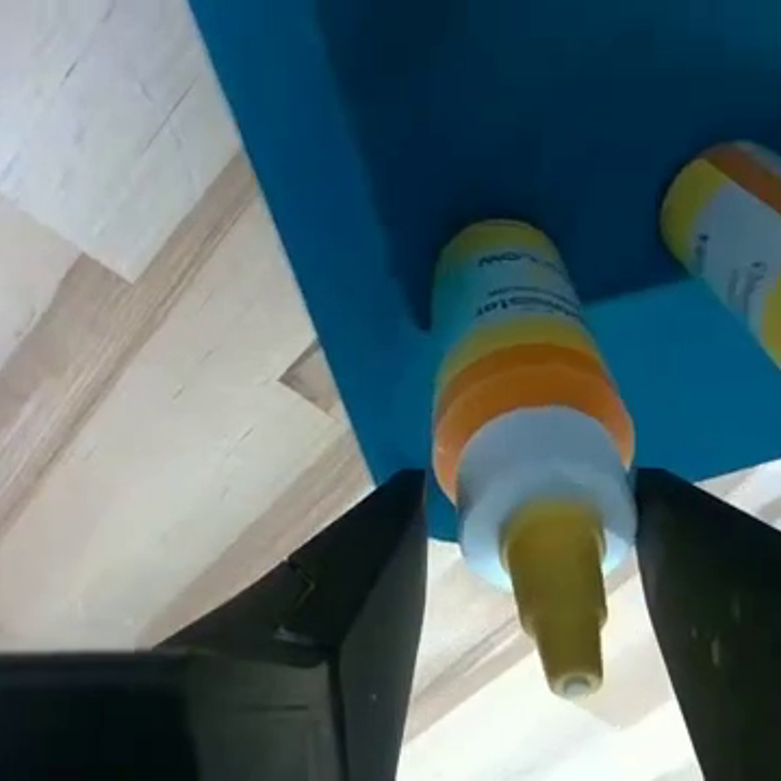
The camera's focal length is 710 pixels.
Input: Break down the path from the hand to the blue tray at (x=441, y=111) into its three gripper-frame parts. Use cm. Roughly is fine.
Output: left 2 centimeters, then up 6 centimeters, then forward 8 centimeters
Input: Which vertical way does the arm shift, in its camera's picture, to aim straight at the orange-banded bottle at (x=532, y=421)?
Output: up
